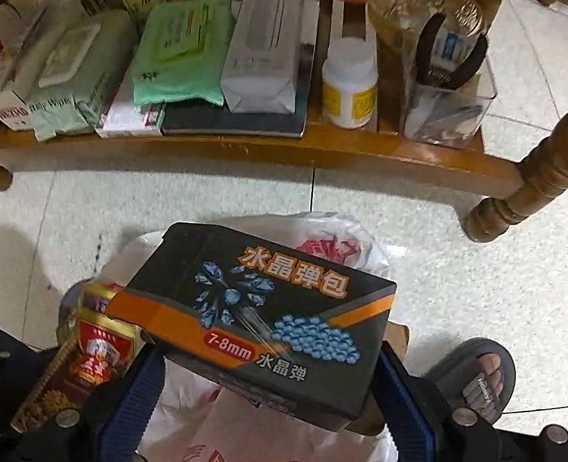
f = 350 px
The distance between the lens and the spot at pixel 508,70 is 55.1 cm.
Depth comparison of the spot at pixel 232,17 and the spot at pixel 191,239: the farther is the spot at pixel 232,17.
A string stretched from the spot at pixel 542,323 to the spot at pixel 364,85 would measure 44.5 cm.
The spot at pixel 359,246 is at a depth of 25.6 cm.
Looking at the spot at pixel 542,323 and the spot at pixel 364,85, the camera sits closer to the spot at pixel 364,85.
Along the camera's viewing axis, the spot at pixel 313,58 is 36.2 cm out.
